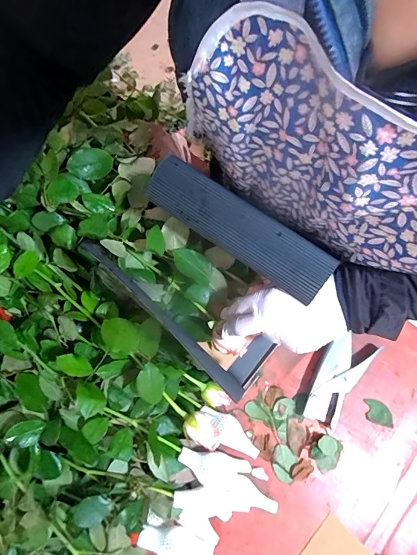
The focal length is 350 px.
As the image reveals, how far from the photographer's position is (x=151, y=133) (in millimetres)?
653

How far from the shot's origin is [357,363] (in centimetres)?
49.9

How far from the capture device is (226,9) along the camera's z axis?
217mm

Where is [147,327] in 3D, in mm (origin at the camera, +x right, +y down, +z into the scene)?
(-70, 57, 400)

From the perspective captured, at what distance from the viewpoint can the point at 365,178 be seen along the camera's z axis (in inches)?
9.27

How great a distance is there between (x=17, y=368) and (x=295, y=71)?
0.447 m

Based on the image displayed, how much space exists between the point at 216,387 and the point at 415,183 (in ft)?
1.113

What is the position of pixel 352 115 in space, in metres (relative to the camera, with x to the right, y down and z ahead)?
(0.087, -0.099, 0.210)

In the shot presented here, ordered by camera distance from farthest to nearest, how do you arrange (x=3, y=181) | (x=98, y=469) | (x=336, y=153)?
(x=98, y=469), (x=3, y=181), (x=336, y=153)

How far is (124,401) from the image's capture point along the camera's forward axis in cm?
44.2

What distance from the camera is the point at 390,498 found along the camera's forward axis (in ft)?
1.553

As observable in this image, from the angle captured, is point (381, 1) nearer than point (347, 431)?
Yes

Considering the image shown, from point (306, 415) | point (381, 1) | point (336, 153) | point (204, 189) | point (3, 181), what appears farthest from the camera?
point (306, 415)

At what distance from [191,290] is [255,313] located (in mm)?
97

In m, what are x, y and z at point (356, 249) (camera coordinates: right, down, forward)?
(0.136, -0.026, 0.320)

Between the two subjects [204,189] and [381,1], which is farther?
[204,189]

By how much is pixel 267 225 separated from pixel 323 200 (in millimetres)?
67

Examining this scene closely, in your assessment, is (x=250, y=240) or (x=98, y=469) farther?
(x=98, y=469)

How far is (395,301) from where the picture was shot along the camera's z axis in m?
0.322

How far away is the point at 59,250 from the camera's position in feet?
1.526

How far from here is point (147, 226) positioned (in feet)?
1.558

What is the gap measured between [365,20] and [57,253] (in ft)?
1.373

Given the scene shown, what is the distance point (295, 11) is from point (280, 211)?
0.199 metres
